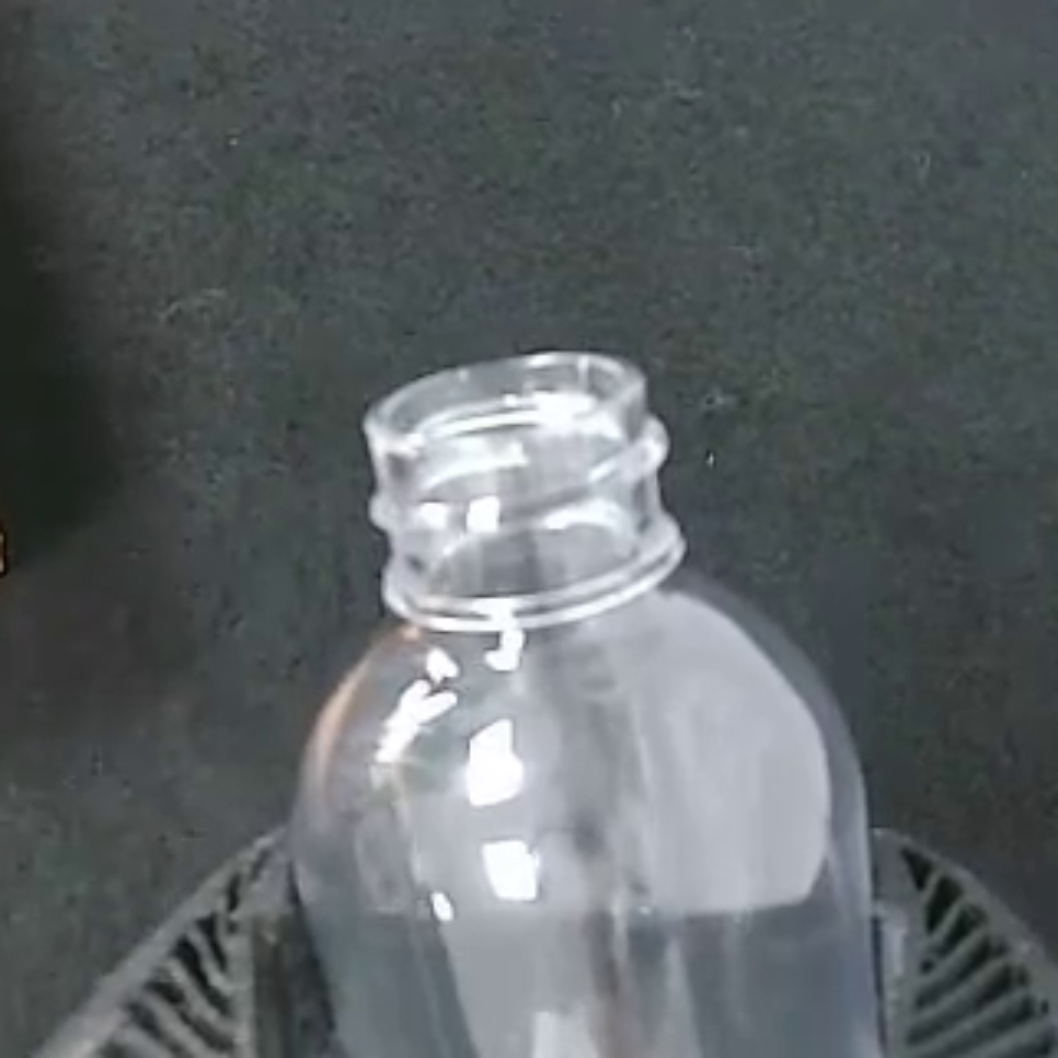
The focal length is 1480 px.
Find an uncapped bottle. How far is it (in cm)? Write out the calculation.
Location: (563, 727)
Endpoints: (309, 928), (870, 913)
Size in pixels = √((870 − 309)² + (928 − 913)²) = 561 px
True size ≈ 4.8 cm
Depth = focal length × true size ÷ size in pixels = 1480 × 4.8 ÷ 561 = 12.7 cm
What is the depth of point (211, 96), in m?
0.279
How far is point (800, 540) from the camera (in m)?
0.253
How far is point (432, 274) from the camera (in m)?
0.268
